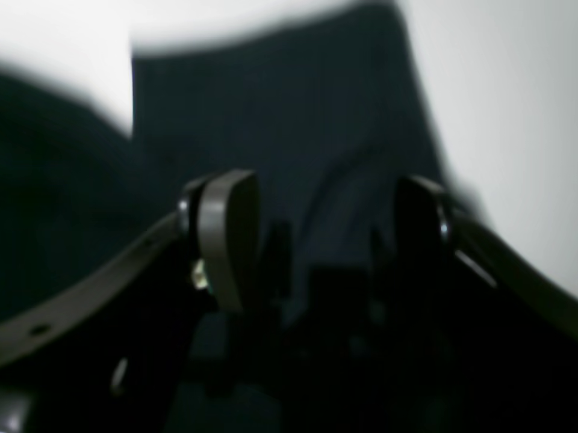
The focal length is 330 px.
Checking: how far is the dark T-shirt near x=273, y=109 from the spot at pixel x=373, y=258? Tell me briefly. Around 11.6 centimeters.
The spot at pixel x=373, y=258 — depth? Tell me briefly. It's 21.2 centimeters away.
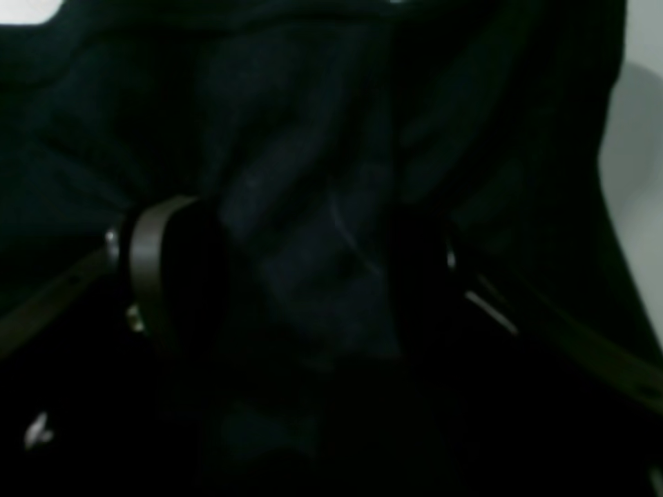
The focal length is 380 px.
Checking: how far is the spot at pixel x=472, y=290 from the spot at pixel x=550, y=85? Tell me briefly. Around 7.5 centimeters.
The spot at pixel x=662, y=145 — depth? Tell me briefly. It's 13.7 centimeters away.
